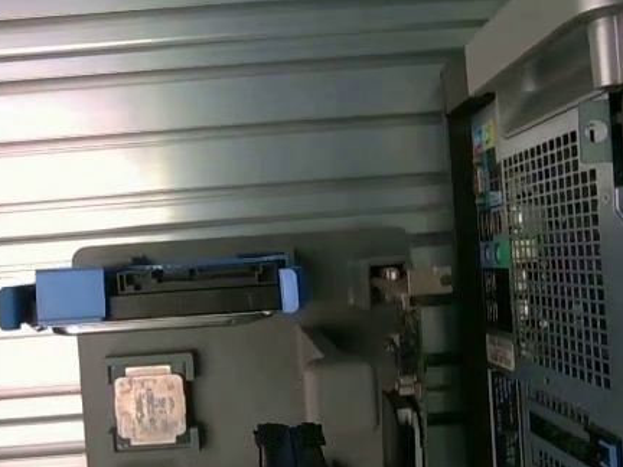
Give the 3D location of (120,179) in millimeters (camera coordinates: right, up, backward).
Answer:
(-124, 35, -364)

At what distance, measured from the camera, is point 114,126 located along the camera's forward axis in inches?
14.38

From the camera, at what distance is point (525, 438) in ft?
1.18

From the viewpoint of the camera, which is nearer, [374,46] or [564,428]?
[564,428]

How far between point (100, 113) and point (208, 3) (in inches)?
3.96

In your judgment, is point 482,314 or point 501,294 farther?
point 482,314

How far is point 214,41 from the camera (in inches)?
14.75

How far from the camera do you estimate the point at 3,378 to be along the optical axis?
351mm

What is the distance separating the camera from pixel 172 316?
0.21 metres

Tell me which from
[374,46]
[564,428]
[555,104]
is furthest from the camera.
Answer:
[374,46]

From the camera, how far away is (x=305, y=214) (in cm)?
37.5

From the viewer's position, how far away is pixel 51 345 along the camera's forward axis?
1.164ft

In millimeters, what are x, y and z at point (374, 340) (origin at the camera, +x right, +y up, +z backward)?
(40, -69, -366)

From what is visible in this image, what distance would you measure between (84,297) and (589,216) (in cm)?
21.0

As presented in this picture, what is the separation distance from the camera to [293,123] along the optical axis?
378mm

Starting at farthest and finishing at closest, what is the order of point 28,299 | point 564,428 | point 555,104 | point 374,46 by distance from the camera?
point 374,46 > point 564,428 > point 555,104 > point 28,299

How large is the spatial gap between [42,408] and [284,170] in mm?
223

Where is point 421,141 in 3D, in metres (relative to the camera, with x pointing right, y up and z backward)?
(0.072, 0.060, -0.385)

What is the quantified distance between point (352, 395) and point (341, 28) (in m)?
0.25

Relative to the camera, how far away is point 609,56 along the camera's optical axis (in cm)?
22.7

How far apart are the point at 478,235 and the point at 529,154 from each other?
7.9 centimetres

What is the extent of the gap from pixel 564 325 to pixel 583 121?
95 mm
